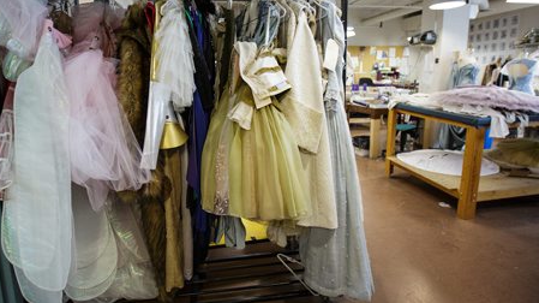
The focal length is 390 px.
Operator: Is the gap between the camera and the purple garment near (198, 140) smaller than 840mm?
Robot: no
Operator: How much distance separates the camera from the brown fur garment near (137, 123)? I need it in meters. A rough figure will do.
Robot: 1.78m
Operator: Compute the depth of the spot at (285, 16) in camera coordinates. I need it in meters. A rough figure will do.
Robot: 1.92m
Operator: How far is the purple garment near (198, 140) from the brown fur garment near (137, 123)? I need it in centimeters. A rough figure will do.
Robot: 29cm
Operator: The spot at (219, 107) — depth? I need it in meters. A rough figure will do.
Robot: 1.93m
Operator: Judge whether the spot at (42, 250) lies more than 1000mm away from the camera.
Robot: yes
